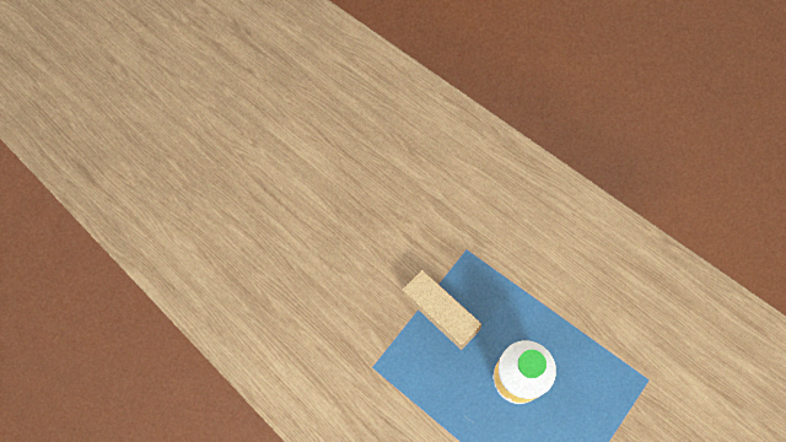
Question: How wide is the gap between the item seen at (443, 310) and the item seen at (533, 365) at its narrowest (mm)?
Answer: 46 mm.

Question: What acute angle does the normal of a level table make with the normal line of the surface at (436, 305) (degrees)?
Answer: 0 deg.

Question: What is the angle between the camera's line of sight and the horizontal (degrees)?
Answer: 68 deg.

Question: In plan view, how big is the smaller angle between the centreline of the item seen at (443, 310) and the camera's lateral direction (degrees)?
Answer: 45 deg.

